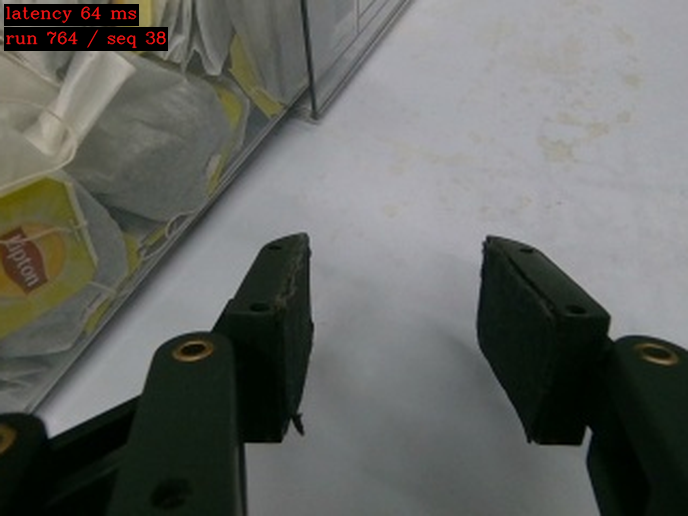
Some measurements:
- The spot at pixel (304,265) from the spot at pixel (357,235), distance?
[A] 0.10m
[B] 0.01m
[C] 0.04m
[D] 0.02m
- C
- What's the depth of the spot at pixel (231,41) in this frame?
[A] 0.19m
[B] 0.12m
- B
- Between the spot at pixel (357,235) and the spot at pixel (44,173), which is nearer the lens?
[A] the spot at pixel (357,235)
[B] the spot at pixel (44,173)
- B
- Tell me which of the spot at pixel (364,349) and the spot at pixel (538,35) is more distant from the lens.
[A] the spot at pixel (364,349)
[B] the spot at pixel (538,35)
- B
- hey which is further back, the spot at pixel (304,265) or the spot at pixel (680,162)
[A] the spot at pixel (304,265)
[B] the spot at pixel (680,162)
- B
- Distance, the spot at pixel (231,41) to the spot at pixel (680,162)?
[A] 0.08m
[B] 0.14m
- B
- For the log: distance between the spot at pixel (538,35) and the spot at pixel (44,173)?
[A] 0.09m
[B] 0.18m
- B
